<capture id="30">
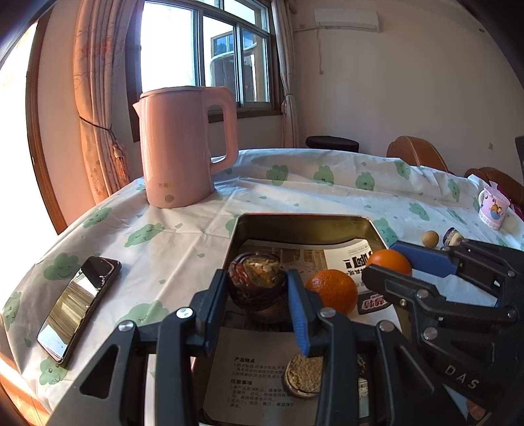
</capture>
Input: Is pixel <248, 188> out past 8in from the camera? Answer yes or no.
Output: Yes
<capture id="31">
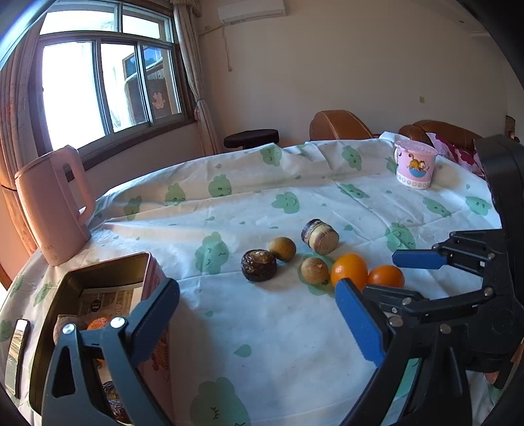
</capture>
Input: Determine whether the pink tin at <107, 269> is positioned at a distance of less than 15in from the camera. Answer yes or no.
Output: Yes
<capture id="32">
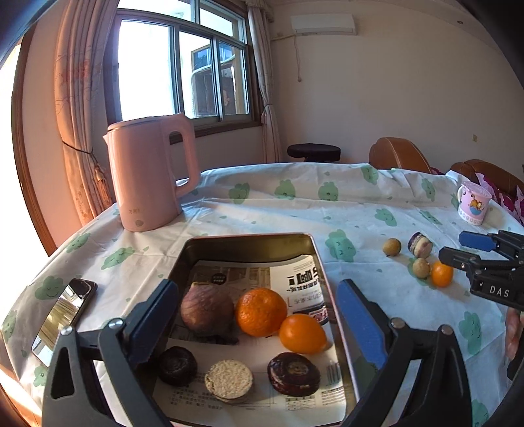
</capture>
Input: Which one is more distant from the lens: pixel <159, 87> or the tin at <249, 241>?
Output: Pixel <159, 87>
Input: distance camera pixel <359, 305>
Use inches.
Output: ~3.1in
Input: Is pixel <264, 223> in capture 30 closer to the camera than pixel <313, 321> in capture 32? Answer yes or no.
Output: No
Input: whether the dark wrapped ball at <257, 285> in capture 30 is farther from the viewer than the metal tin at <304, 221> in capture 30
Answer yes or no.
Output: No
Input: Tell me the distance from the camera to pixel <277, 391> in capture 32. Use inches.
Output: ~4.5in
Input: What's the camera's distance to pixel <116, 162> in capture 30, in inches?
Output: ~26.7in
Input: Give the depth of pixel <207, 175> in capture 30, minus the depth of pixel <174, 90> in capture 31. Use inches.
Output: -53.3in
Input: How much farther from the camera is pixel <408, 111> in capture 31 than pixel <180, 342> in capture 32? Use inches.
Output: 60.6in
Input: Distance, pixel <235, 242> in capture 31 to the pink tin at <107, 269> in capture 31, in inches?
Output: ~6.4in
